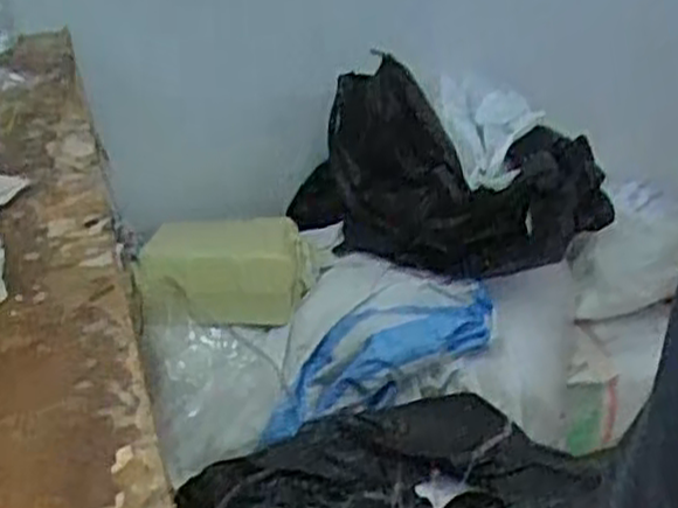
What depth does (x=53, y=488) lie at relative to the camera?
1.545ft

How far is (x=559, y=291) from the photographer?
1324 mm

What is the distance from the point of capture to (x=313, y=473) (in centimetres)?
100.5

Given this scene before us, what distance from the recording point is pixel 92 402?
0.533 m

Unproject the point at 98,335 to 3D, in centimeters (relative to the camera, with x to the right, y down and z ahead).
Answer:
(-15.9, 5.4, 59.3)

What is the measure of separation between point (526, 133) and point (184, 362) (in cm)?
66.8

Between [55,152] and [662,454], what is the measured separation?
2.337ft

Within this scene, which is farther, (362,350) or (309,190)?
(309,190)

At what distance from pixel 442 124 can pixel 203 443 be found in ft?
2.015

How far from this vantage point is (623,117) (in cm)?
145.4

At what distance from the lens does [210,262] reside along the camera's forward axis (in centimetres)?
128.9

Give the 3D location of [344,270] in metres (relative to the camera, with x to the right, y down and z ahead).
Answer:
(0.008, 0.025, 1.342)

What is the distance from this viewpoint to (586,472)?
90.4 centimetres

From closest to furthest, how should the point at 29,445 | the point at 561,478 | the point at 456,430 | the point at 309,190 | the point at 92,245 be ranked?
1. the point at 29,445
2. the point at 92,245
3. the point at 561,478
4. the point at 456,430
5. the point at 309,190

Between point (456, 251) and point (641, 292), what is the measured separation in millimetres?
330

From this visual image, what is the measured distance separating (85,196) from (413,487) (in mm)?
468

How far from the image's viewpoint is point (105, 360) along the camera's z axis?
0.571 m

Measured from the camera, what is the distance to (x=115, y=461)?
1.585ft

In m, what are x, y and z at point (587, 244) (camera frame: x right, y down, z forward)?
(0.374, -0.014, 1.337)

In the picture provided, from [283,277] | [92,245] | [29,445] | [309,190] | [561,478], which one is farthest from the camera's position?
[309,190]

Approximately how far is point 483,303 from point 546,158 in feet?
0.794

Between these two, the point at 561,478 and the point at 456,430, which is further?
the point at 456,430

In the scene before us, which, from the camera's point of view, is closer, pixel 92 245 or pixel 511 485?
pixel 92 245
